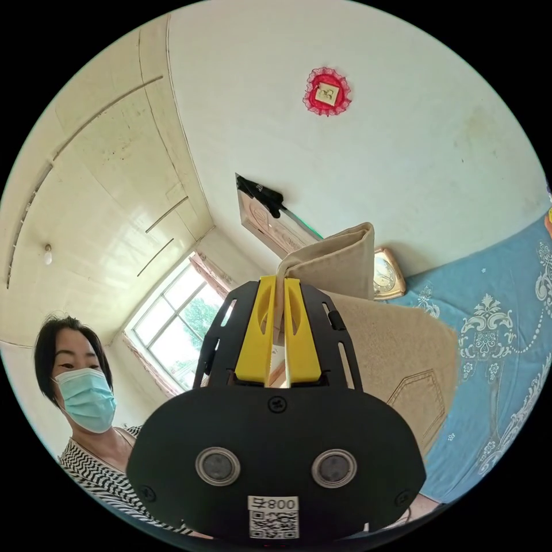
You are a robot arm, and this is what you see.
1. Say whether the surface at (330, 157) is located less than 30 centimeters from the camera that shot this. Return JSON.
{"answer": false}
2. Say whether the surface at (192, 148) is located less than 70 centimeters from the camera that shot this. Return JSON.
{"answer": false}
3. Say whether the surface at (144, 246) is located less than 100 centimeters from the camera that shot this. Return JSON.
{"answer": false}
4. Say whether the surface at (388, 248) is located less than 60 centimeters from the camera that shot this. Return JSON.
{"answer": false}
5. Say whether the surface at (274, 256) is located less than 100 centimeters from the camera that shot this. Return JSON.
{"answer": false}
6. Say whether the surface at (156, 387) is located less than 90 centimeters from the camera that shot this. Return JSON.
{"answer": false}
